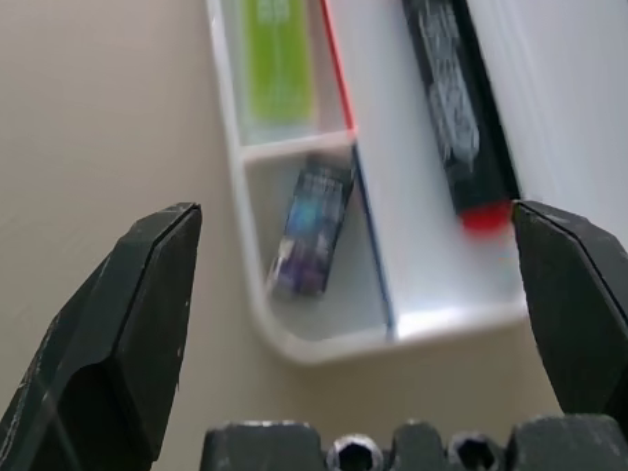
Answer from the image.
Q: Measure longest side of the tiny dark bluish block. Answer in inches.
A: 1.7 in
Q: How much is the width of the tiny dark bluish block in inches?
A: 0.7 in
Q: Give me the range from the camera to the lime-green stubby highlighter. Answer in inches.
A: 7.1 in
Q: Can you tell how far the tiny dark bluish block is from the camera in inches?
A: 6.4 in
